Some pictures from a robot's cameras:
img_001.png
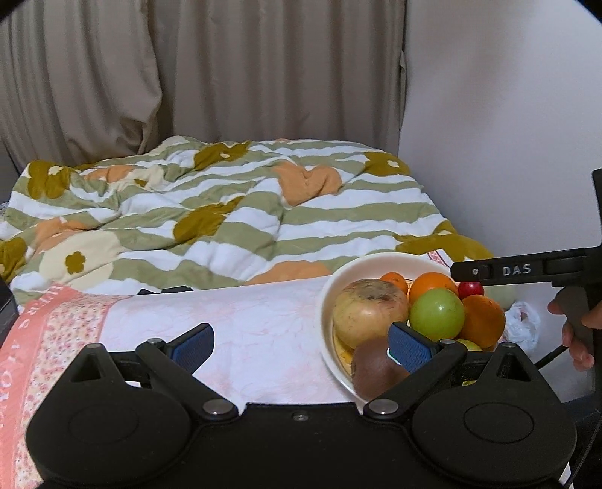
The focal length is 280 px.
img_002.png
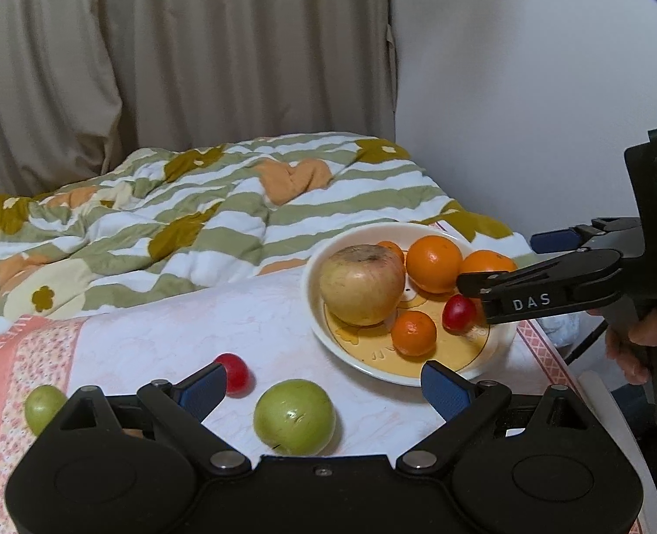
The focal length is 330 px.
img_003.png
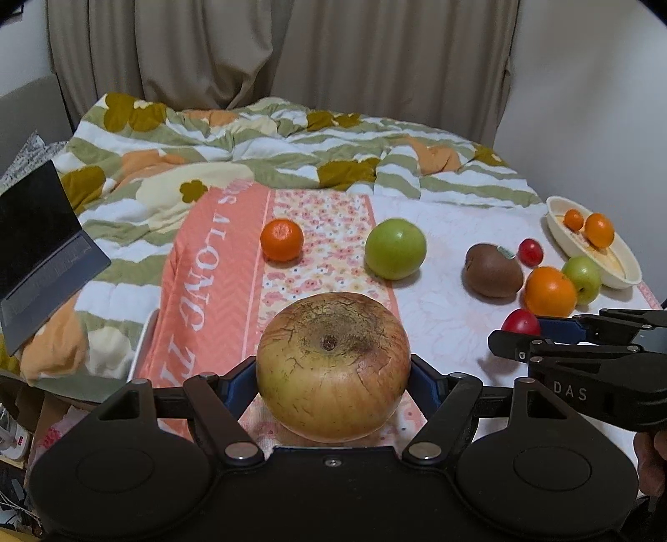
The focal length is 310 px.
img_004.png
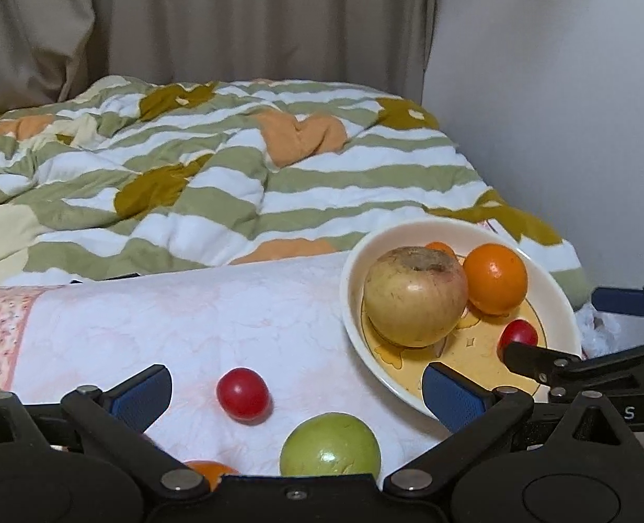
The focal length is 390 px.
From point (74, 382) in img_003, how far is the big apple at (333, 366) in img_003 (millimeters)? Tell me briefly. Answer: They're about 568mm apart.
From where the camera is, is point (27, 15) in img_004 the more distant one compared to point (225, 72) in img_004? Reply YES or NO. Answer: NO
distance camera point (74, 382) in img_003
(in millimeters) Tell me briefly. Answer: It's 400mm away.
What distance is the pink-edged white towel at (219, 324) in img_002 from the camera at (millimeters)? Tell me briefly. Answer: The pink-edged white towel at (219, 324) in img_002 sits about 292mm away.
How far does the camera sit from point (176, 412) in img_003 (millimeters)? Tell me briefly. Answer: About 88mm.
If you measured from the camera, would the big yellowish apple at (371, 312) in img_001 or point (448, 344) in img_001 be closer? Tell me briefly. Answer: It's point (448, 344) in img_001.
